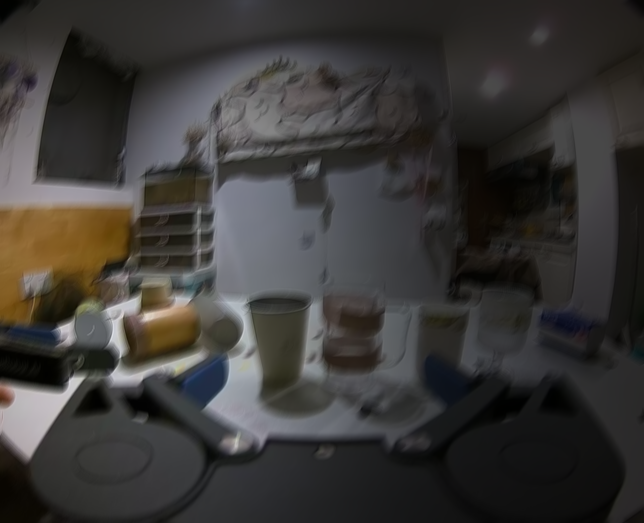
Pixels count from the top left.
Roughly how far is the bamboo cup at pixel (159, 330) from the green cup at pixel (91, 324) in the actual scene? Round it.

5 inches or so.

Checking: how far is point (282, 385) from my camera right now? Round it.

About 14 inches.

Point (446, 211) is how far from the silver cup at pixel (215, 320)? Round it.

Around 44 inches, point to point.

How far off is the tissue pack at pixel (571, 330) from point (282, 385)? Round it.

I'd say 18 inches.

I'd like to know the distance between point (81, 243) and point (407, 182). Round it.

Looks like 59 inches.

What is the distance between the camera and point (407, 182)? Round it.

49 inches from the camera.

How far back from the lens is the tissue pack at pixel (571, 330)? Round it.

It's about 14 inches away.

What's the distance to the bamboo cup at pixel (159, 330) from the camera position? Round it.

Estimated at 16 inches.

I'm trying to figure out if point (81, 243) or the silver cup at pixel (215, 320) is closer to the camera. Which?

Looks like the silver cup at pixel (215, 320).

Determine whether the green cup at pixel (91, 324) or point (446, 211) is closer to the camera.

That's the green cup at pixel (91, 324).

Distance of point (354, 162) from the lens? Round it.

Roughly 50 inches from the viewpoint.

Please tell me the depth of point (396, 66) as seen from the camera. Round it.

Roughly 47 inches from the viewpoint.

